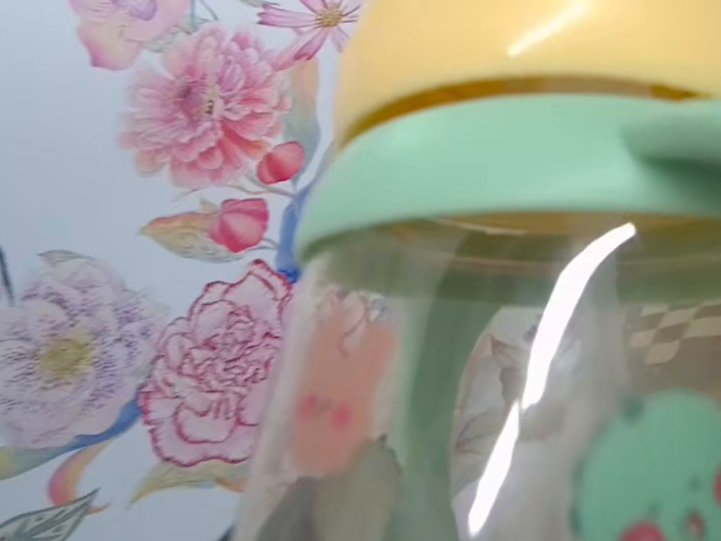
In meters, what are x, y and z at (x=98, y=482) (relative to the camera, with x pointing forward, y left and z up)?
(0.599, 0.173, -0.134)

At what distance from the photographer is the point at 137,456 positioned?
1.970ft

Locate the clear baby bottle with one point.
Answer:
(558, 483)

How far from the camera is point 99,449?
0.596 metres

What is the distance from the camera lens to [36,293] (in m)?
0.575

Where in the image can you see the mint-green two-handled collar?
(558, 181)

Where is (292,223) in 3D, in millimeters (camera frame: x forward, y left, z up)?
(590, 50, 38)

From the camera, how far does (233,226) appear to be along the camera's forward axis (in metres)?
0.585

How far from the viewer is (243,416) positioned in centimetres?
60.7

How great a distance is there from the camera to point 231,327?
23.50 inches

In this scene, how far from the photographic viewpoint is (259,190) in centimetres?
58.4

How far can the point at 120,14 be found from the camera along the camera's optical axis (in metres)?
0.551
